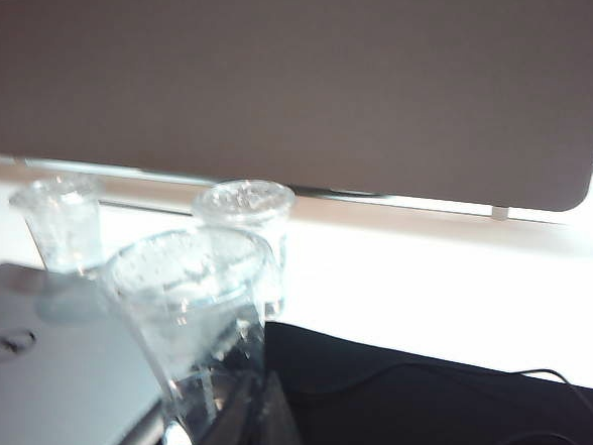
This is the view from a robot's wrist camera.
Prompt: Depth to point (528, 244), please.
Response: 585 millimeters.

Prompt: Could you estimate how far point (24, 351) is from the camera?
Response: 396 millimeters.

Prompt: Okay, how far behind point (577, 374) does point (247, 184) sit?
Response: 84 millimeters.

Prompt: Does the gap between the lens and point (558, 375) exceed 500 millimeters? (Y/N)
Response: N.

